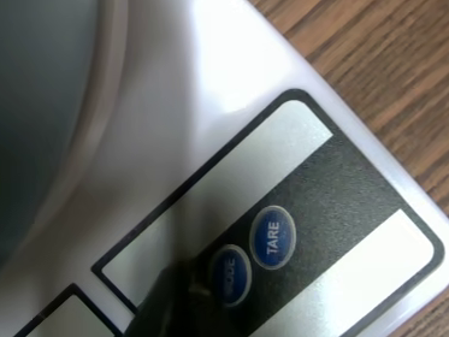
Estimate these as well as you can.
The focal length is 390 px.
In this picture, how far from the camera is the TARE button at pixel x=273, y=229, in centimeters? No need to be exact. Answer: 9 centimeters
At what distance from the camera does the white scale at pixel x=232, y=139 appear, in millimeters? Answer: 94 millimeters
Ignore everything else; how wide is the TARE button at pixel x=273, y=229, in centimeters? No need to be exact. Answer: 1 centimeter
